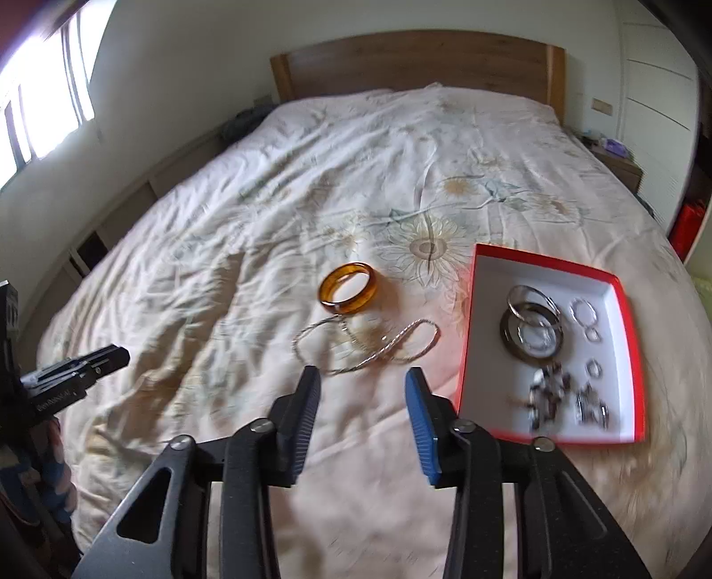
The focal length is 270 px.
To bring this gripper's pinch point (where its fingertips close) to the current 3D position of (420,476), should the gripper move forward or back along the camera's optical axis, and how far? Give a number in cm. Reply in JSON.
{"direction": "forward", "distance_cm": 6.1}

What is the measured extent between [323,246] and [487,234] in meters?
0.24

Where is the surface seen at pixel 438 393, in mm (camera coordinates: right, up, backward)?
(70, -83, -238)

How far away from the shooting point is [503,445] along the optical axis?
2.65 inches

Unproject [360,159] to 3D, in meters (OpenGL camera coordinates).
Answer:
(-0.006, 0.349, -0.599)

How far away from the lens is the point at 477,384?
0.23m

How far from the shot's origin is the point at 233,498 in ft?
0.15

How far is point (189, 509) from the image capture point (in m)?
0.04

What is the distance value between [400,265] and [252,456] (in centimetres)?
30.2

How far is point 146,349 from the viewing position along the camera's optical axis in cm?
29.1

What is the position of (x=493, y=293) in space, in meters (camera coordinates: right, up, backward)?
(0.147, 0.012, -0.285)

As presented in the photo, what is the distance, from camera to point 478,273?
0.992 feet

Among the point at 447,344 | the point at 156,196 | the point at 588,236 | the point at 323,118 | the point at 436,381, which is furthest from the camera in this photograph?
the point at 156,196

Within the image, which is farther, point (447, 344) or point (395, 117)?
point (395, 117)

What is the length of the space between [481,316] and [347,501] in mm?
222

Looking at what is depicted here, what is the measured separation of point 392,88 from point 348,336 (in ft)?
5.51

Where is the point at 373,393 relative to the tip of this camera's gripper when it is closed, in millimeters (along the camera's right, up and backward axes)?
(9, -48, -121)

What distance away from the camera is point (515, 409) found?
0.21m

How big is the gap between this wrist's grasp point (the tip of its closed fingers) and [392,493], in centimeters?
13.4

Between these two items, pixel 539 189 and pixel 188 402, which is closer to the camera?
pixel 188 402

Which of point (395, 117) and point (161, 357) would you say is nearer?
point (161, 357)

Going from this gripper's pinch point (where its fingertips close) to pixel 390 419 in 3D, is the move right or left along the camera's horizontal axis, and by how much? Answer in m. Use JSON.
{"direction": "right", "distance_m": 0.024}

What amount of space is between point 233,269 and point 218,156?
3.539ft

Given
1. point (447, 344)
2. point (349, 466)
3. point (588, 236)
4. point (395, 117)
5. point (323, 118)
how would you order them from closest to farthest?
point (349, 466)
point (447, 344)
point (588, 236)
point (395, 117)
point (323, 118)

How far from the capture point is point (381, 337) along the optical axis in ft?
0.93

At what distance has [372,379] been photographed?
0.849 ft

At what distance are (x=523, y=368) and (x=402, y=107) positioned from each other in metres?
1.15
